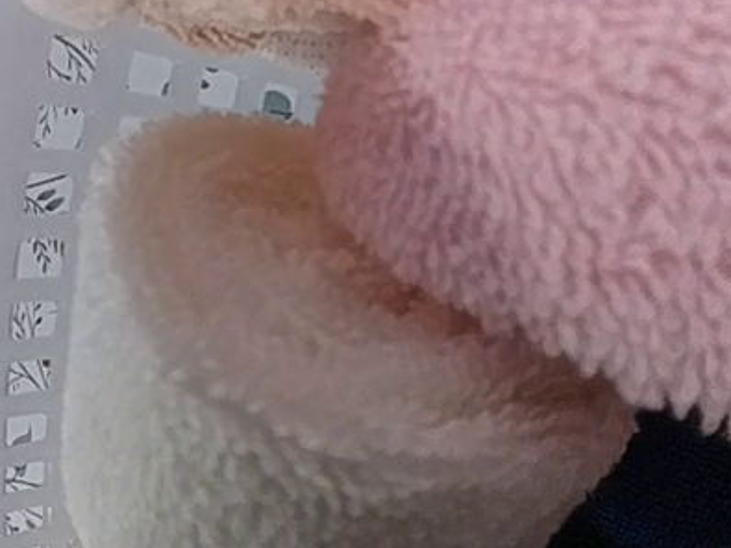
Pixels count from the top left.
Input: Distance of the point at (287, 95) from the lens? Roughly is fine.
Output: 7 inches
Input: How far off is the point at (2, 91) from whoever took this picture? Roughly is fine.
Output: 3 inches
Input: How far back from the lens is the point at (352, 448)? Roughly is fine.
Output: 2 inches
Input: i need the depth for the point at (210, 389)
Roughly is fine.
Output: 2 inches
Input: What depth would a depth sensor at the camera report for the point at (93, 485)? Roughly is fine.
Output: 2 inches
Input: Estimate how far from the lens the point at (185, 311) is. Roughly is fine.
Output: 2 inches
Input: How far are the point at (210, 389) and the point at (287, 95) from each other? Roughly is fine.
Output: 5 inches
